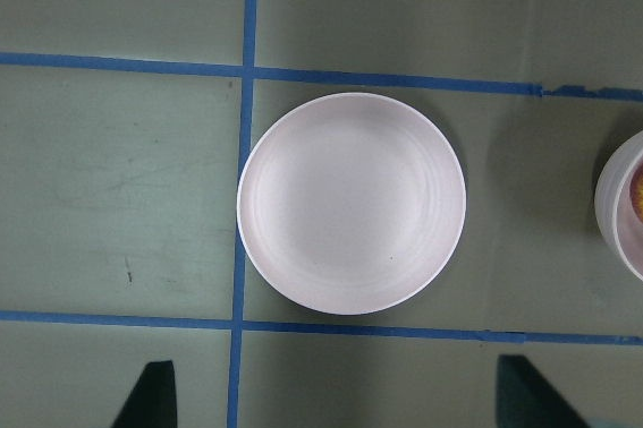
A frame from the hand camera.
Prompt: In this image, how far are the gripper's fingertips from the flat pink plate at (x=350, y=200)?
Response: Roughly 32.0 centimeters

